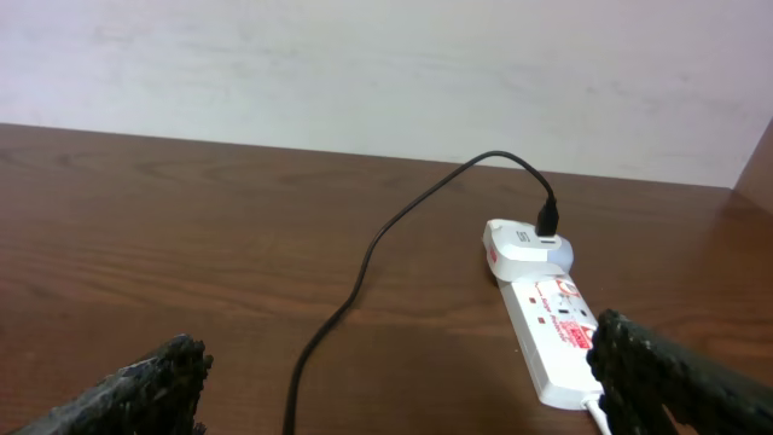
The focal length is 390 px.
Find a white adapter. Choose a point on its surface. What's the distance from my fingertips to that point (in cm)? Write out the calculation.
Where the fingertips would meet: pixel (382, 359), depth ≈ 9.5 cm
White adapter: pixel (529, 259), depth ≈ 33.3 cm
Forward = object depth - fingertip depth = 33.3 - 9.5 = 23.8 cm
Right of the fingertips ≈ 12.5 cm
Down from the fingertips ≈ 0.2 cm
Straight-line distance = √(forward² + right² + down²) = √(23.8² + 12.5² + 0.2²) = 26.9 cm
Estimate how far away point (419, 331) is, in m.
0.320
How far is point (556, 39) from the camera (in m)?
0.532
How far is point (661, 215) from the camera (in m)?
0.531
